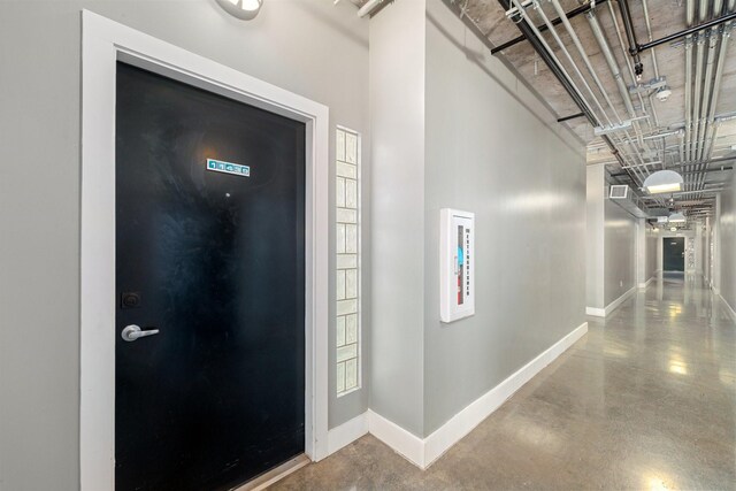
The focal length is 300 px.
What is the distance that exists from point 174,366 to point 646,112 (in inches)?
217

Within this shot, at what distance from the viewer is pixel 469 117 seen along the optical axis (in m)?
2.42

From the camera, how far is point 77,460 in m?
1.25

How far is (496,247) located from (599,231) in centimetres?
541

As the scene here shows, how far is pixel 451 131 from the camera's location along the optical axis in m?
2.23

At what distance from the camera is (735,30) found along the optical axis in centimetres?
238

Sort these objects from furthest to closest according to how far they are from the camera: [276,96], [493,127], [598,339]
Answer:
[598,339]
[493,127]
[276,96]

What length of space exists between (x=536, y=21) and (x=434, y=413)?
3.17m

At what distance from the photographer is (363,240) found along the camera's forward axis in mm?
2295

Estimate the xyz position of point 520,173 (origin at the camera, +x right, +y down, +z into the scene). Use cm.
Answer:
(158, -75, 313)

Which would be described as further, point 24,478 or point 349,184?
point 349,184

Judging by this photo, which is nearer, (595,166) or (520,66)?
(520,66)

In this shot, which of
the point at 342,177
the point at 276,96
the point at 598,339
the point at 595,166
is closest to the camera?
the point at 276,96

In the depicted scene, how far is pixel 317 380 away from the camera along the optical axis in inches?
79.1

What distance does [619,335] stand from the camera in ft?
16.6

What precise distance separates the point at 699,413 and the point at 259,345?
374 centimetres

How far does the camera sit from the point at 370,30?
7.63 ft

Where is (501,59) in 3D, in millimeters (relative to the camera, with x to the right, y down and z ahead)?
(1259, -1751, 2830)

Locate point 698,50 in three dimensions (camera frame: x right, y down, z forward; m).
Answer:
(2.72, -1.61, 2.48)

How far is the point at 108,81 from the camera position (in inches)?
51.2

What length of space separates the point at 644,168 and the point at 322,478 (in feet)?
24.7

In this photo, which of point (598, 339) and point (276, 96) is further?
point (598, 339)

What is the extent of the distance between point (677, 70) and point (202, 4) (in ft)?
13.8
